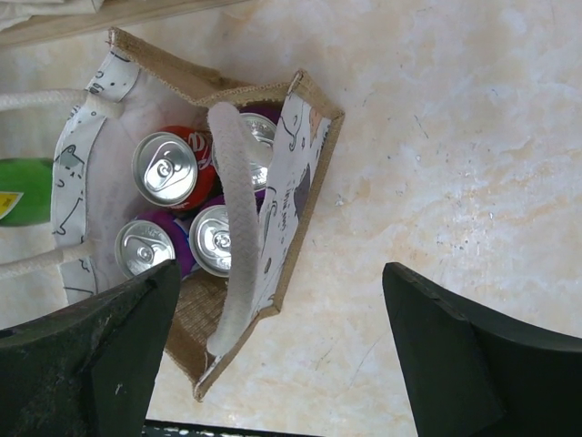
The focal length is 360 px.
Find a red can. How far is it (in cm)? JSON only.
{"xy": [175, 172], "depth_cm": 26.0}
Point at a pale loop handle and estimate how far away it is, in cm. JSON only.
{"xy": [61, 255], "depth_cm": 25.2}
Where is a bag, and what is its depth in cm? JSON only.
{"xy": [142, 86], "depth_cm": 24.7}
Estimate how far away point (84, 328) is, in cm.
8.0
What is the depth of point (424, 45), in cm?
31.5
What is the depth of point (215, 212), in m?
0.26
